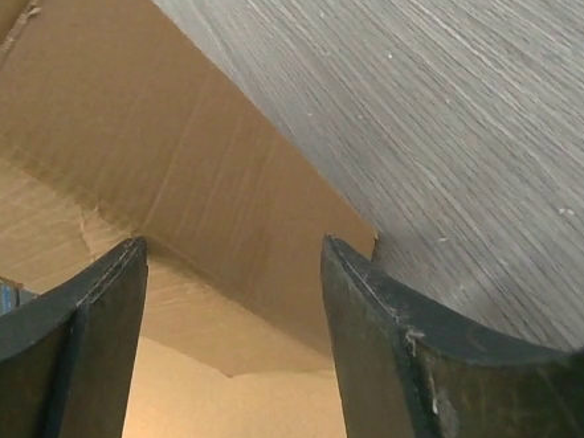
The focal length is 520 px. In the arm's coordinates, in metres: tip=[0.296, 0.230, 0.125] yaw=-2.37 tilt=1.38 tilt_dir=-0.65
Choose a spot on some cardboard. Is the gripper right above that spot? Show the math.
Cardboard: pixel (56, 123)
Spot straight below the gripper: (387, 314)
Offset right in the picture ≈ -0.010 m
Offset up in the picture ≈ 0.018 m
Picture right, in the arm's axes = (cos(yaw), sin(yaw)) = (cos(-2.37), sin(-2.37)) = (-0.717, -0.697)
Picture up, in the arm's axes = (-sin(yaw), cos(yaw)) = (0.697, -0.717)
Move = offset right × picture right + offset up × picture up = -0.010 × (-0.717, -0.697) + 0.018 × (0.697, -0.717) = (0.020, -0.006) m
Goal = tip + move = (0.296, 0.230) + (0.020, -0.006) = (0.316, 0.224) m
Length of the move = √(0.020² + (-0.006)²) = 0.021 m
Lined up (within 0.02 m)? 0.021 ≥ 0.02, so no
